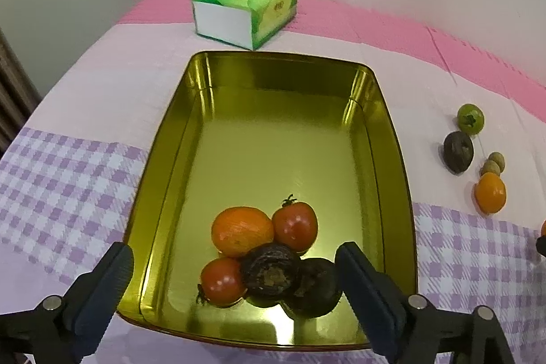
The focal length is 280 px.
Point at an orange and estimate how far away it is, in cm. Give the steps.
Location: (239, 229)
Edges: (213, 242), (267, 216)
Size in pixels = √((267 − 213)² + (242 − 216)²) = 60 px
Real size ≈ 3.8 cm
Distance from the camera = focal length × real size ÷ size in pixels = 280 × 3.8 ÷ 60 = 17.7 cm
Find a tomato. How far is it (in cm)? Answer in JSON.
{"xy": [294, 221], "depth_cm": 17.3}
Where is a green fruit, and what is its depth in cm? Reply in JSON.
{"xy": [458, 152], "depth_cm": 20.1}
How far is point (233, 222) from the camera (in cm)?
16.5
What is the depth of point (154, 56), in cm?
33.5
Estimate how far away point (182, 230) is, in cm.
20.1
